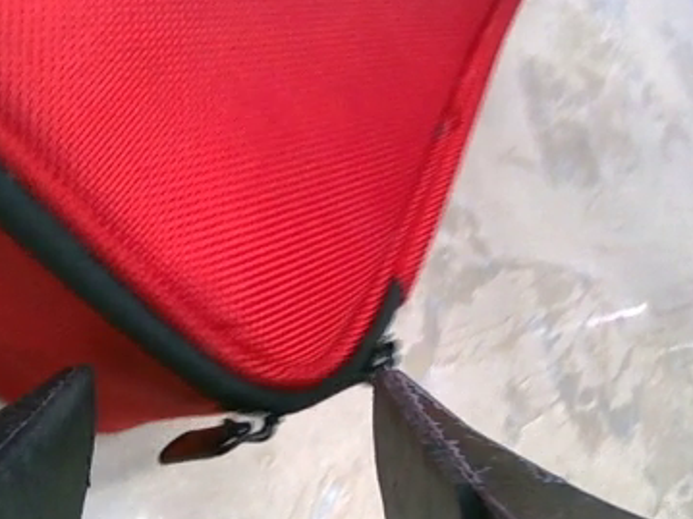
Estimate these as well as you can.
<question>Is it more than 16cm from the camera to the rounded-square red fabric zip case seen at <126, 43>?</question>
<answer>Nope</answer>
<question>Is it more than 20cm from the camera to the point at <336, 355>?</question>
<answer>Nope</answer>
<question>Is it more than 20cm from the camera to the point at <45, 280>?</question>
<answer>Nope</answer>
<question>Is it more than 80cm from the camera to the point at <448, 290>?</question>
<answer>Nope</answer>
<question>Is it more than 15cm from the camera to the point at <358, 400>?</question>
<answer>Yep</answer>
<question>Is it more than 90cm from the camera to the point at <628, 315>?</question>
<answer>Nope</answer>
